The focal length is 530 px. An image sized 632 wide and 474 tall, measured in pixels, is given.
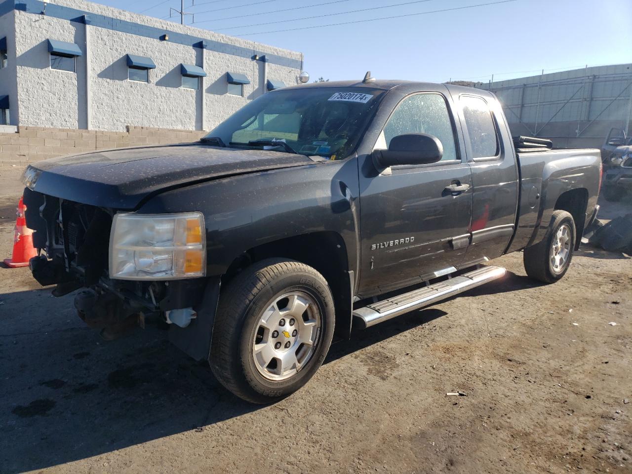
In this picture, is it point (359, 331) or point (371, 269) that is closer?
point (371, 269)

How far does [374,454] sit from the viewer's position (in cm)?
277

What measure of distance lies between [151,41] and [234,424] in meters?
21.8

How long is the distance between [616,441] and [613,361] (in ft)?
4.15

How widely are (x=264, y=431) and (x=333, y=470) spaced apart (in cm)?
50

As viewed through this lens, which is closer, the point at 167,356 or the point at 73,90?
the point at 167,356

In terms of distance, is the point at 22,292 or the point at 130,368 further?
the point at 22,292

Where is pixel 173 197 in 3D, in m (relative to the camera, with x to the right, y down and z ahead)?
(-0.74, -0.20, 2.72)

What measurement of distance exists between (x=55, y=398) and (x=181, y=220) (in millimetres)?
1506

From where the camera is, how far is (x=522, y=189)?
497 centimetres

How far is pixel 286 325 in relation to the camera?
320cm

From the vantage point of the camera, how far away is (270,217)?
3002 millimetres

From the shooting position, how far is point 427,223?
396 cm

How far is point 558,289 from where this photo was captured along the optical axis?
594cm

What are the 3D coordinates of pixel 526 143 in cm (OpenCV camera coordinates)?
(221, -98, 552)

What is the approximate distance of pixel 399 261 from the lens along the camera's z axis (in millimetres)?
3863

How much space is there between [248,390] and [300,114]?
7.12 feet

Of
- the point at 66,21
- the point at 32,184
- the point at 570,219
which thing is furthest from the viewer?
the point at 66,21

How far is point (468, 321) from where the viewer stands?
4.82 meters

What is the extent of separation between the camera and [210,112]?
24.5 metres

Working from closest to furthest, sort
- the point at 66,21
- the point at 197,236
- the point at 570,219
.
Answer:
the point at 197,236
the point at 570,219
the point at 66,21

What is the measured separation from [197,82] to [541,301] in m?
21.4

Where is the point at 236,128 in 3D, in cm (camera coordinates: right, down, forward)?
(-67, -91, 443)
